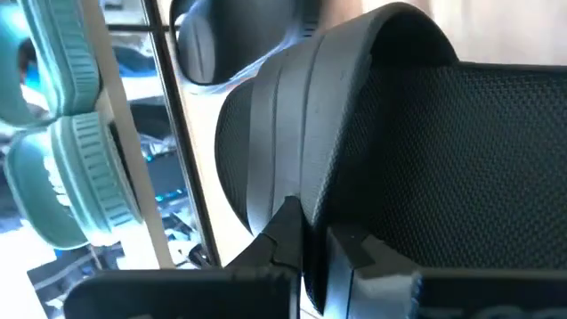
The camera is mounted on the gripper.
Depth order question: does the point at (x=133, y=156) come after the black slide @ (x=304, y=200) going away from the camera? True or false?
true
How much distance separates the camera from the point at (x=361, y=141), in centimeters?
The camera is 10.1 centimeters from the point at (x=361, y=141).
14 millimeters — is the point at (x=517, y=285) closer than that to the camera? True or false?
false
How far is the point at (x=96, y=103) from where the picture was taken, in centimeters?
The point at (x=96, y=103) sits about 18.9 centimeters away.
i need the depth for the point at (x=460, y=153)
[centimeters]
Roughly 8.9 centimeters.
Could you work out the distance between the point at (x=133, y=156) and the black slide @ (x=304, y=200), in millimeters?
It's about 147 millimeters.
